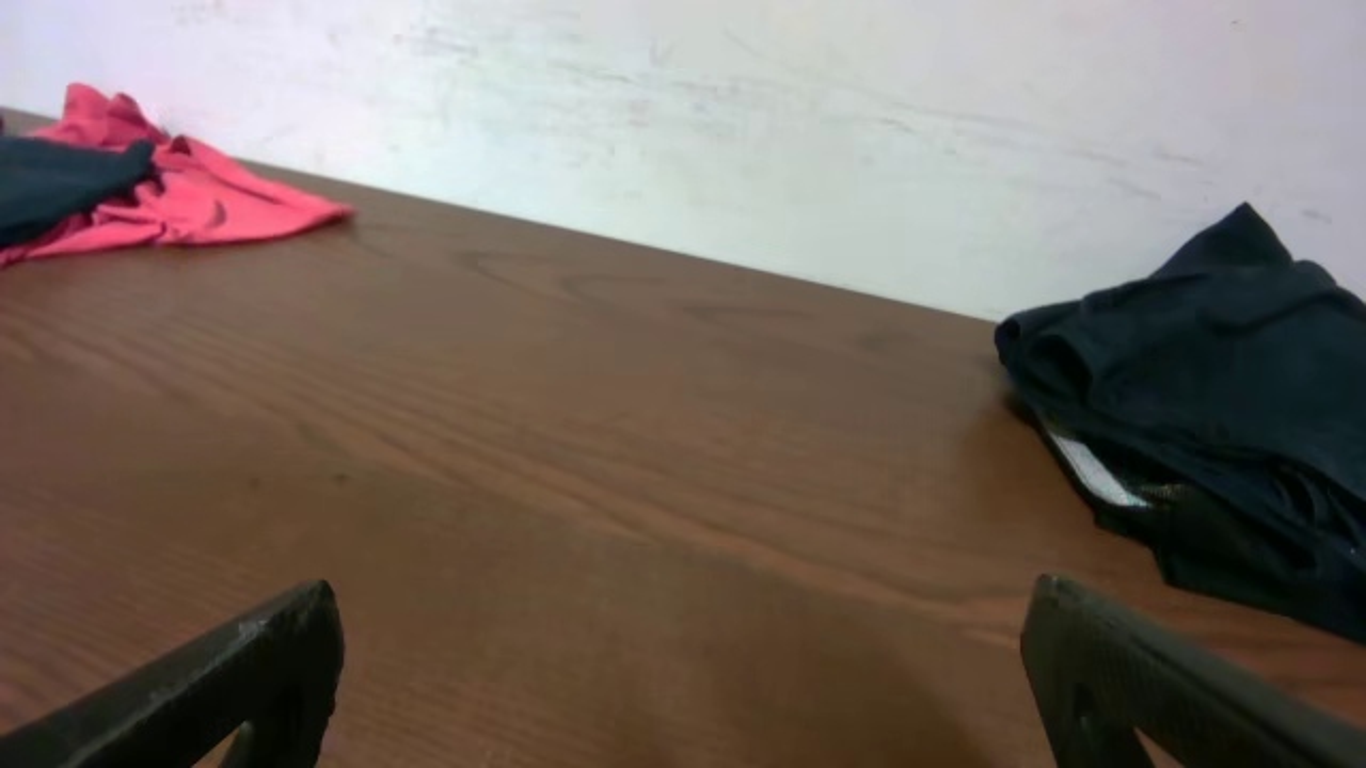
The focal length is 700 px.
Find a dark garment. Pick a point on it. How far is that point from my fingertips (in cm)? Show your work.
Where the fingertips would meet: pixel (675, 635), depth ≈ 9.5 cm
Dark garment: pixel (1192, 370), depth ≈ 39.6 cm
Ahead = object depth - fingertip depth = 39.6 - 9.5 = 30.1 cm
Right of the fingertips ≈ 29.7 cm
Down from the fingertips ≈ -4.1 cm
Distance = √(ahead² + right² + down²) = √(30.1² + 29.7² + (-4.1)²) = 42.5 cm
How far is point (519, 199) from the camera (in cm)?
65.3
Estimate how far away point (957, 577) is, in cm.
33.3
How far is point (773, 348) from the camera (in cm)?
50.3
